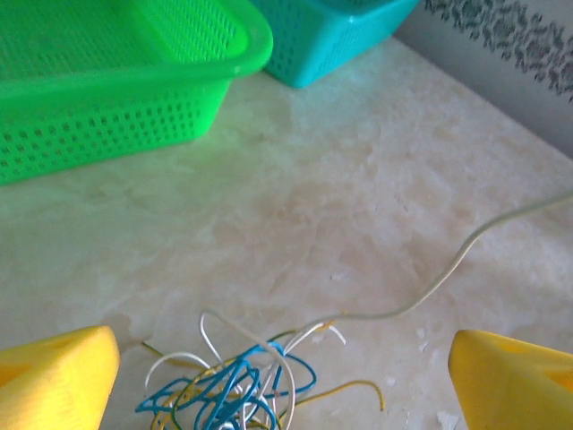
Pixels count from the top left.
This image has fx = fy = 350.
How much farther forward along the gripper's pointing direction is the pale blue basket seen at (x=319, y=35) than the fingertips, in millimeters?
296mm

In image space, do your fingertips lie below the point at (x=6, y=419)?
no

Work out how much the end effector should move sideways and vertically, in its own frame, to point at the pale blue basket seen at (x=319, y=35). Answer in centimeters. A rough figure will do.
3cm to the right, then 8cm up

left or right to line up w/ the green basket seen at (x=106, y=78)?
left

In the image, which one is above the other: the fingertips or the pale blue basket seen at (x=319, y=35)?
the pale blue basket seen at (x=319, y=35)

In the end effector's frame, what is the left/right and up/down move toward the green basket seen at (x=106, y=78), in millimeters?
92mm to the left, then 58mm up

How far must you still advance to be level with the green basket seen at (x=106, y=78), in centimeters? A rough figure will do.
12cm

